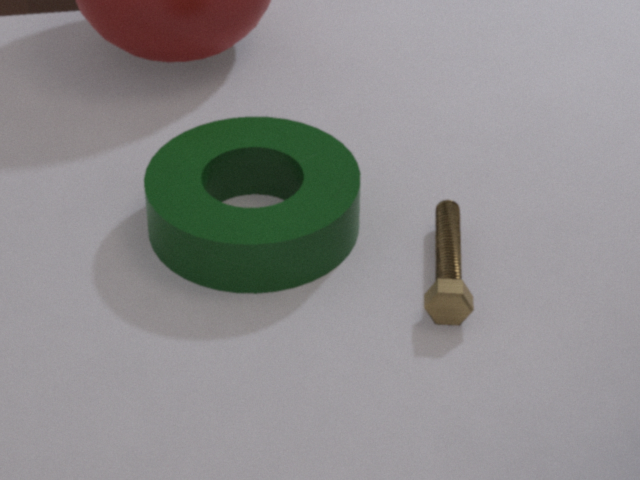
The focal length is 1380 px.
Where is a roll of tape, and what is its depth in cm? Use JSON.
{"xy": [257, 235], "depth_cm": 40.4}
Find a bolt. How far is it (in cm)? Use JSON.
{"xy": [448, 284], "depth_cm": 39.7}
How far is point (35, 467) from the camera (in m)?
0.36
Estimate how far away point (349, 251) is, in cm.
42.7
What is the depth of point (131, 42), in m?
0.49
